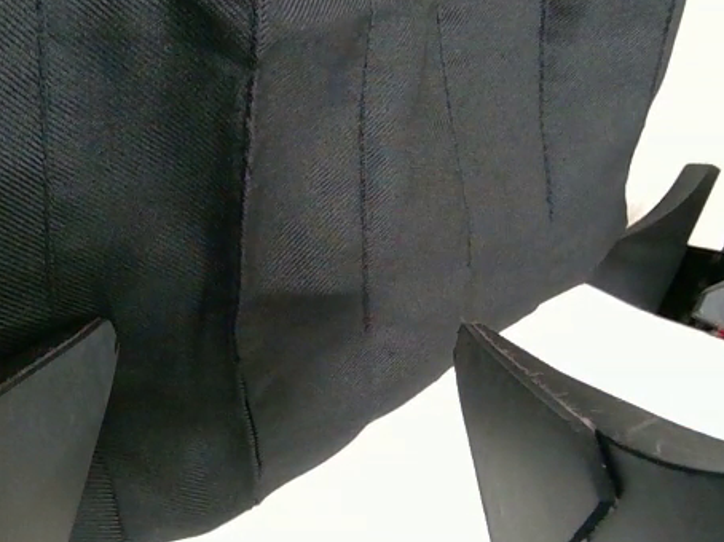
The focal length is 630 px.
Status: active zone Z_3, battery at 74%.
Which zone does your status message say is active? Z_3
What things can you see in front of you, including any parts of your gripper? Dark fabric, gripper fingers, white surface
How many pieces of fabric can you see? One
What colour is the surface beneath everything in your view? White
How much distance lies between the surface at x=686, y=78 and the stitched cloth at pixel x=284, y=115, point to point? about 13.2 inches
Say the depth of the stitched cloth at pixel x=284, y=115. about 5.6 inches
